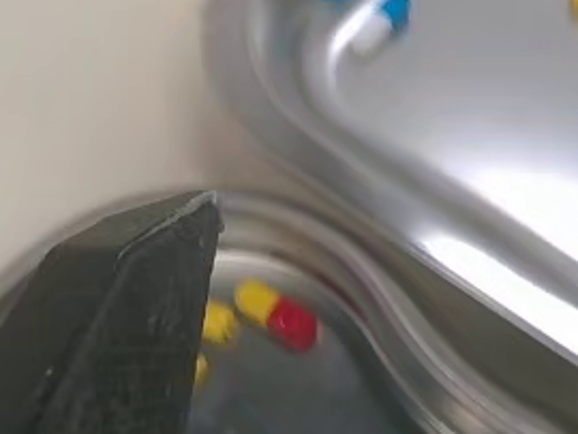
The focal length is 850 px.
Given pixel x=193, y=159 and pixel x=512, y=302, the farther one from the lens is pixel x=193, y=159.
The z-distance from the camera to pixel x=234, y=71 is 20.0 cm.
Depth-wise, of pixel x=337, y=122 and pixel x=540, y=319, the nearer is pixel x=540, y=319.
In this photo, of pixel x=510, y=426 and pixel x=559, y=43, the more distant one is pixel x=559, y=43.
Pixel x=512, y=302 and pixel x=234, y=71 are 8.4 cm apart.
